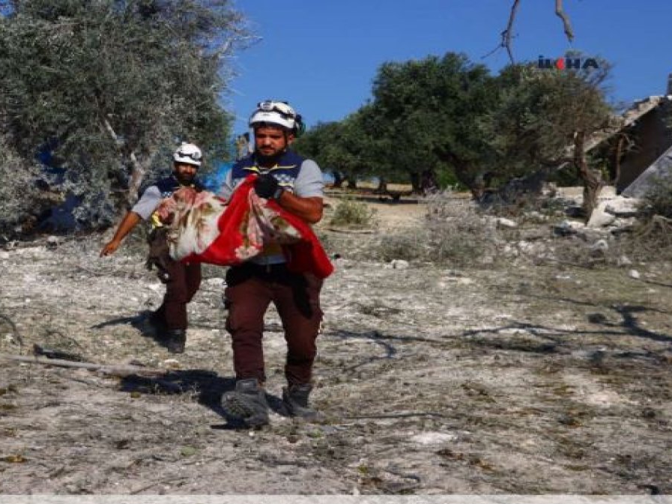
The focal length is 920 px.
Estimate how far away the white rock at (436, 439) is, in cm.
432.4
